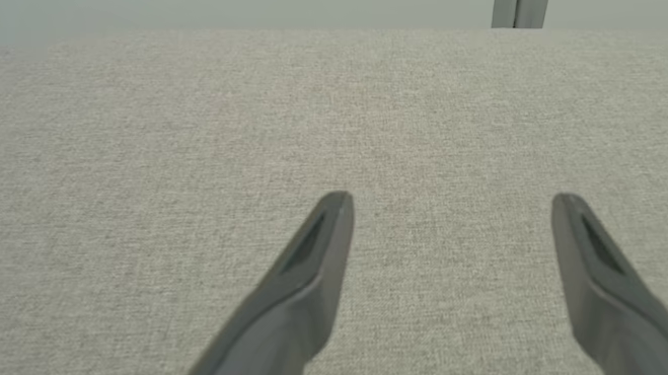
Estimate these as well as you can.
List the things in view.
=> Two grey gripper fingers, a light grey textured surface, a pale background and part of a grey upright post.
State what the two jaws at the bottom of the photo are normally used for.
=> gripping and picking up objects
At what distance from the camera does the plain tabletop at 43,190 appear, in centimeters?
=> About 24 centimeters
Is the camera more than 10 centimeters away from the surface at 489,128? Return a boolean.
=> True
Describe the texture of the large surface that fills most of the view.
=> fine, woven-looking, fabric-like
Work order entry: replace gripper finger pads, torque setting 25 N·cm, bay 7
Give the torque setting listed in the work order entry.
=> 25 N·cm
